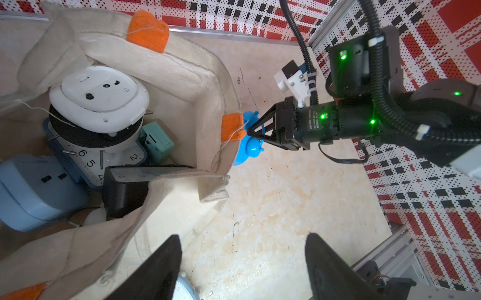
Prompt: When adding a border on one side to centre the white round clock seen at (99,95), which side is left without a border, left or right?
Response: Right

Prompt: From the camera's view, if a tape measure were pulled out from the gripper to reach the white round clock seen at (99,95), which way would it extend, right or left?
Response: Left

